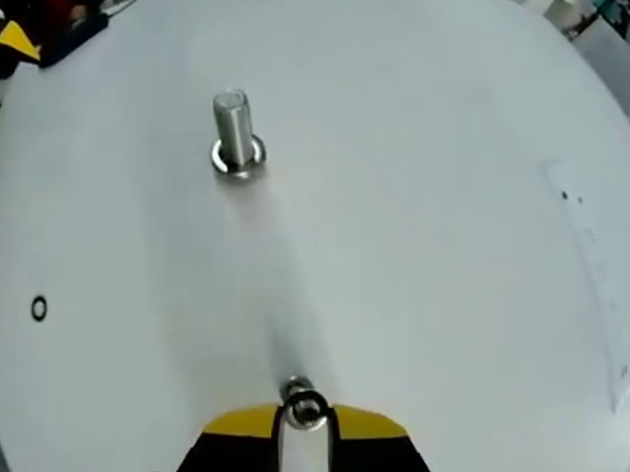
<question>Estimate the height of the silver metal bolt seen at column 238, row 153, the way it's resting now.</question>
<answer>2.6 inches</answer>
